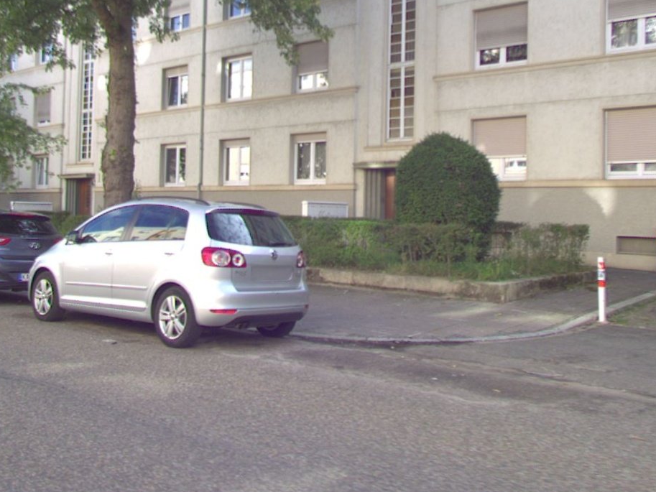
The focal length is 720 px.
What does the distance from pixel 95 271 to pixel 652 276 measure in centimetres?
1213

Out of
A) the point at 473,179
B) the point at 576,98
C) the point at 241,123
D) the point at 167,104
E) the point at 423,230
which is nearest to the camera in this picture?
the point at 423,230

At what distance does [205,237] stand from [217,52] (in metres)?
20.3

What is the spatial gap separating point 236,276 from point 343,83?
52.5 feet

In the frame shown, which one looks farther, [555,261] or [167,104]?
[167,104]

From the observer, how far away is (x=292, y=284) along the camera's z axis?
26.0 ft

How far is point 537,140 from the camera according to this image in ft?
60.9

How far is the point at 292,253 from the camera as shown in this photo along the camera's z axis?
25.9 feet

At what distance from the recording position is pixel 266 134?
80.9 ft

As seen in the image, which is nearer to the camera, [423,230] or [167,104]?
[423,230]

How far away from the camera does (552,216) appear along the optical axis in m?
18.4

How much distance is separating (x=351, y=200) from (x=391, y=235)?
9.33m

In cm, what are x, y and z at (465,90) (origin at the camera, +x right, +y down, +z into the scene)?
(382, -421, 1979)

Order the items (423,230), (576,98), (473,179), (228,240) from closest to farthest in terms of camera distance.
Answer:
(228,240) → (423,230) → (473,179) → (576,98)

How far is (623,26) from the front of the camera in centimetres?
1769

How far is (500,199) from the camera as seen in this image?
14372mm

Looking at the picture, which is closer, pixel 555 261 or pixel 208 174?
pixel 555 261

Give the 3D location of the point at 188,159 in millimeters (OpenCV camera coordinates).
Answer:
(-6181, -3701, 31298)

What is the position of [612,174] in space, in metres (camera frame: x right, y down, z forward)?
(6.93, -1.71, 17.66)

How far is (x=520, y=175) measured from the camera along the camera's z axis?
1915 cm

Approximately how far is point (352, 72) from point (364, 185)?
350 cm

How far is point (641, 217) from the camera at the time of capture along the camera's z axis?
17.0m

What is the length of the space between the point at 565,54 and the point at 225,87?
1293 centimetres
